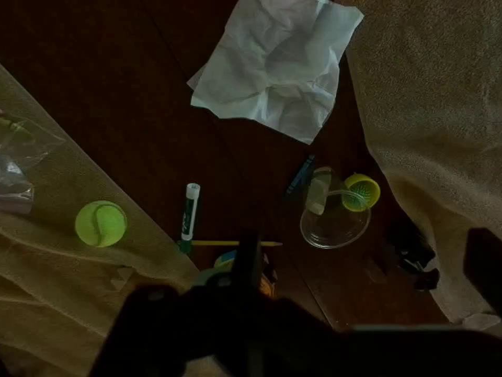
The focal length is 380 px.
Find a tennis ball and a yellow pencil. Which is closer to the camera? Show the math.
Tennis ball: pixel (100, 223), depth ~ 50.4 cm
Yellow pencil: pixel (267, 244), depth ~ 64.8 cm
Comparison: 50.4 < 64.8
Answer: tennis ball
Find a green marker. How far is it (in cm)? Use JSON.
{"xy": [193, 187], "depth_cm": 55.2}
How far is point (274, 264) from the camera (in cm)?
67.8
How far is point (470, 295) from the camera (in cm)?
78.1
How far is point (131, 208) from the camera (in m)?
0.560
